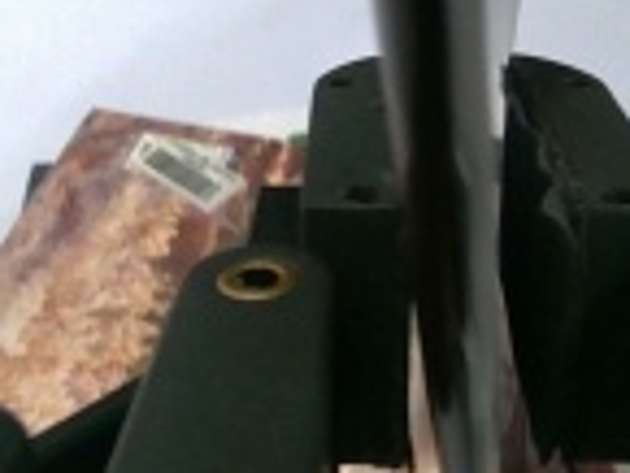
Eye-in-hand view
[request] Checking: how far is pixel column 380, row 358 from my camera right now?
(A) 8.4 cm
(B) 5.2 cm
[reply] A
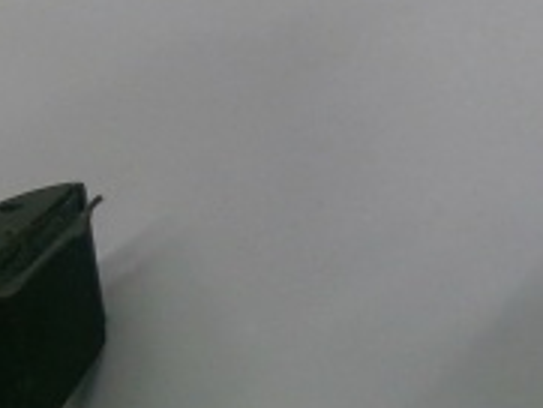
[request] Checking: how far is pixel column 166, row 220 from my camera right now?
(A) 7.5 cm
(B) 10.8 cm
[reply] B
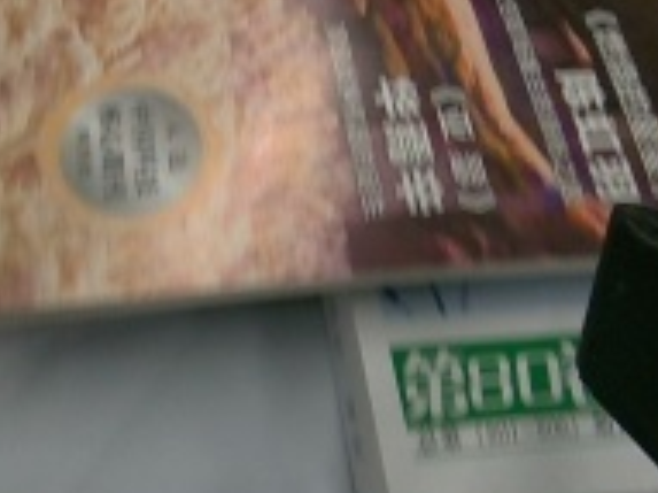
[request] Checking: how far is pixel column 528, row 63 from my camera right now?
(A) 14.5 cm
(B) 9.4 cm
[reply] A
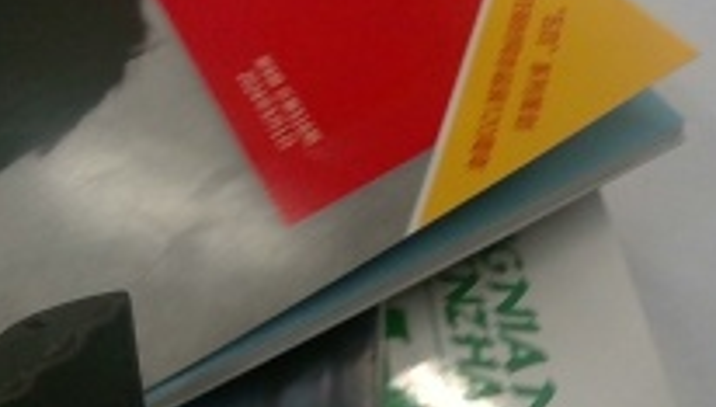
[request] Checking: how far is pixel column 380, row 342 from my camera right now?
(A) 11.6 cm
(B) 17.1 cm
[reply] A
